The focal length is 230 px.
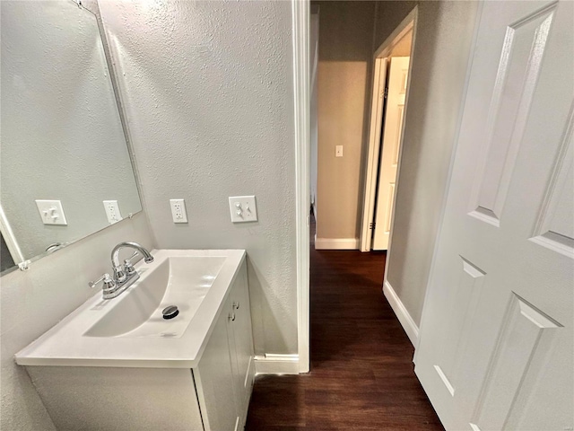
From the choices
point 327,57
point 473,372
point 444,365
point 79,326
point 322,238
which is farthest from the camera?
point 322,238

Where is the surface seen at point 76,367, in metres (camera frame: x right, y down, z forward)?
(-0.57, 0.41, 0.64)

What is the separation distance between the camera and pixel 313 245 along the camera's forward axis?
326cm

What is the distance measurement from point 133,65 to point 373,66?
222 cm

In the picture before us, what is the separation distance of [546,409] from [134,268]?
4.75 feet

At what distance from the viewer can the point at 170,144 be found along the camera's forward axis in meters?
1.07

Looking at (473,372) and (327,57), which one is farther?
(327,57)

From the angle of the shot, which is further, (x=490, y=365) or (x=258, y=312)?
(x=258, y=312)

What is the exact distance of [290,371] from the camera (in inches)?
56.4

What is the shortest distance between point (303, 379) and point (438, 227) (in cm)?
116

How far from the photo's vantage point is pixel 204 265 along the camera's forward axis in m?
1.13

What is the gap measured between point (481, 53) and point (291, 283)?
4.05 ft

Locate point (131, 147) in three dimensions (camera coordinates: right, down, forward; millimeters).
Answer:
(-715, -311, 1078)

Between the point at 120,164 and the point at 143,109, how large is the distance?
264 mm

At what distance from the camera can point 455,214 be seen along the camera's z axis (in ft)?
3.31

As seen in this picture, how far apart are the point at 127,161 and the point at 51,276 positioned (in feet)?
1.81

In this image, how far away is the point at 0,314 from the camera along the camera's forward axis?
607 millimetres

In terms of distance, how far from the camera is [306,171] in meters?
1.06

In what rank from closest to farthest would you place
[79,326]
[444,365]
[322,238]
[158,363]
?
[158,363] < [79,326] < [444,365] < [322,238]

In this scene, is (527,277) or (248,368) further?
(248,368)

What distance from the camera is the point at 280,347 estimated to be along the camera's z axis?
1.39 m

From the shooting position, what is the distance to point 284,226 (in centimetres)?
116

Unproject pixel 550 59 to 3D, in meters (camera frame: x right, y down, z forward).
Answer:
(0.70, -0.41, 0.62)
